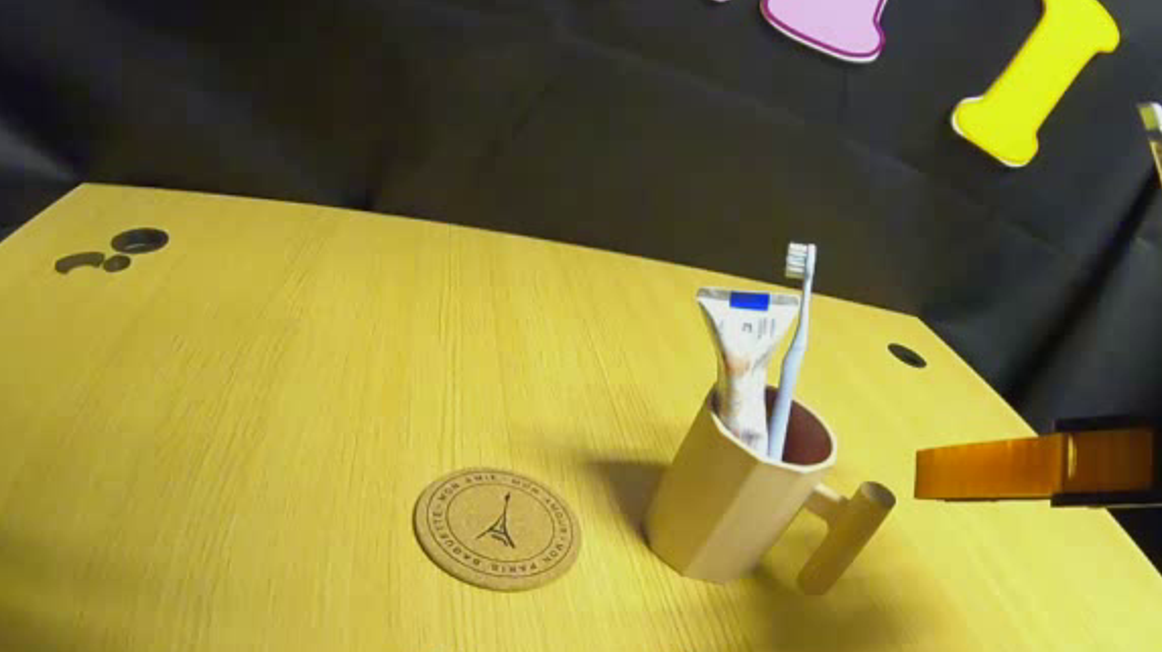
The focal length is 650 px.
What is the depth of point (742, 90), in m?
0.55
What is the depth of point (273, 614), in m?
0.25
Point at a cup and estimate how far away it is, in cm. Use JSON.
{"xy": [728, 510], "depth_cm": 31.4}
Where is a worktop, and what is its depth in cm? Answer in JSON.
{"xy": [131, 490], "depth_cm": 27.5}
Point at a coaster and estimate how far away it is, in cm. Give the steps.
Position in the image: (496, 531)
Edges: (413, 530), (579, 530)
Size in the image = 579 - 413 = 166 px
Real size ≈ 9.0 cm
Depth = focal length × real size / size in the image = 650 × 9.0 / 166 = 35.2 cm
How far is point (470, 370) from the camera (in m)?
0.45
